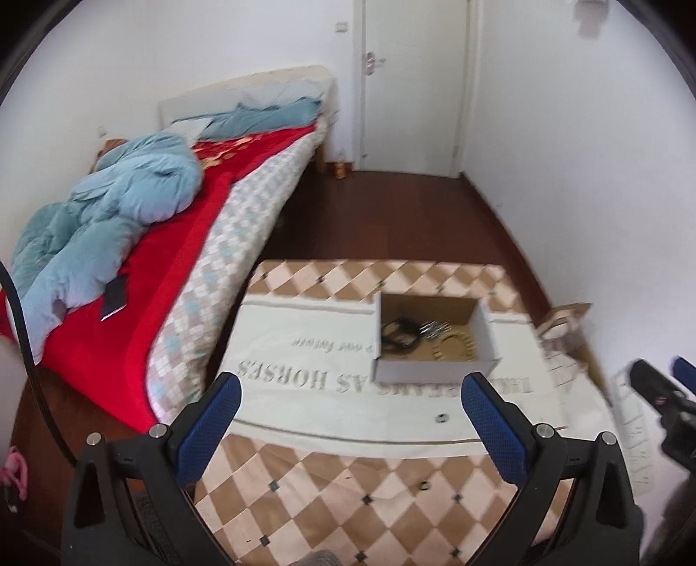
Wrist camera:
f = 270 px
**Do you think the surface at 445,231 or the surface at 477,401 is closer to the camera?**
the surface at 477,401

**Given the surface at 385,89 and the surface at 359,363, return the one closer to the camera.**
the surface at 359,363

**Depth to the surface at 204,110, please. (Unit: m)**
1.59 metres

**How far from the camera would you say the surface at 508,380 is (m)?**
0.37 metres

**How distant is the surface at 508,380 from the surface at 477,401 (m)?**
0.37 metres

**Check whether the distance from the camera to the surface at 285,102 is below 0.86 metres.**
no

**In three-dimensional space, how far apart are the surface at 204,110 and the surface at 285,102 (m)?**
0.73 metres

